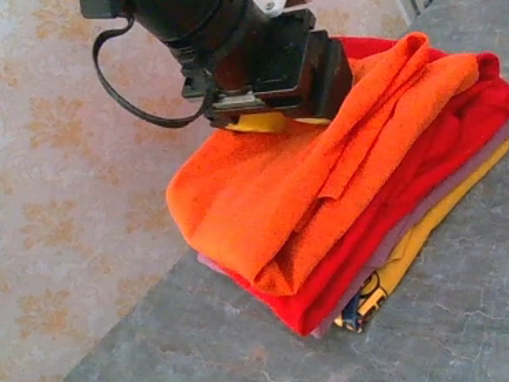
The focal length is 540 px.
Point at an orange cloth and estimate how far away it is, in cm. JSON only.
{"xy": [262, 202], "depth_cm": 33.2}
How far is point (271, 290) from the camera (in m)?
0.311
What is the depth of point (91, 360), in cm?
49.5
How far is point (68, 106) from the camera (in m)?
0.479
